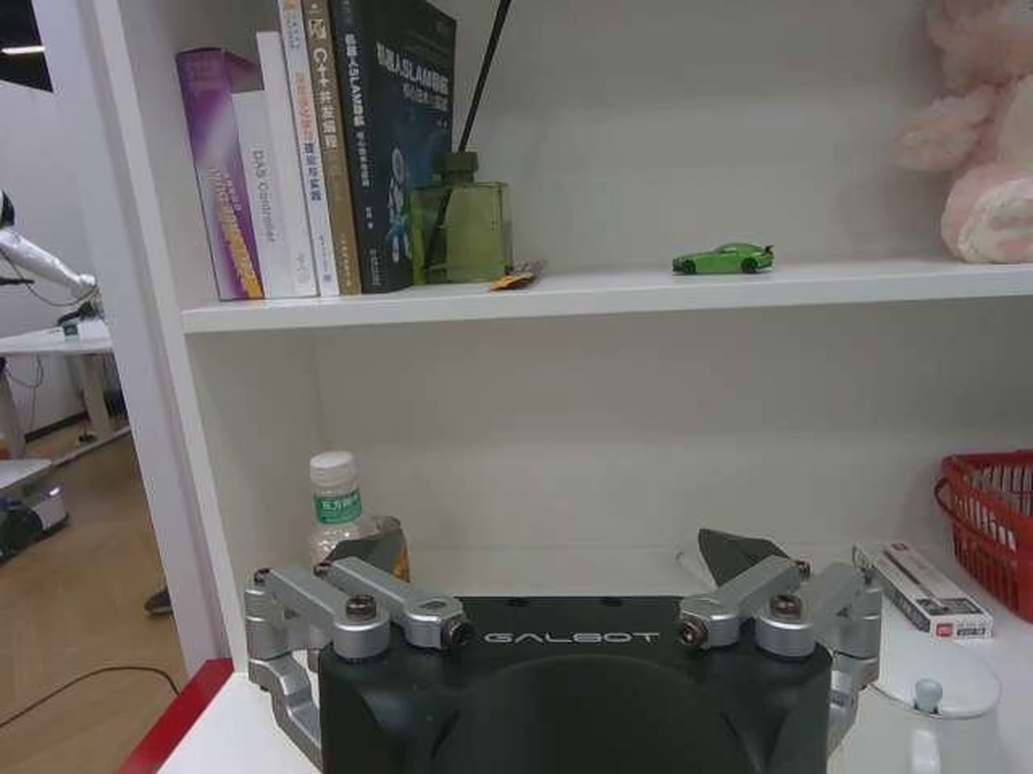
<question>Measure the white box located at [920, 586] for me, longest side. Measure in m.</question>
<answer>0.142 metres</answer>
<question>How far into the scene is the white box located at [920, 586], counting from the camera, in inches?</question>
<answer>24.9 inches</answer>
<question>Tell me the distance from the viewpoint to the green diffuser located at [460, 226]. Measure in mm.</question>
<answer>581 millimetres</answer>
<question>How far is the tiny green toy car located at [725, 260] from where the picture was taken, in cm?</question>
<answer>52.4 centimetres</answer>
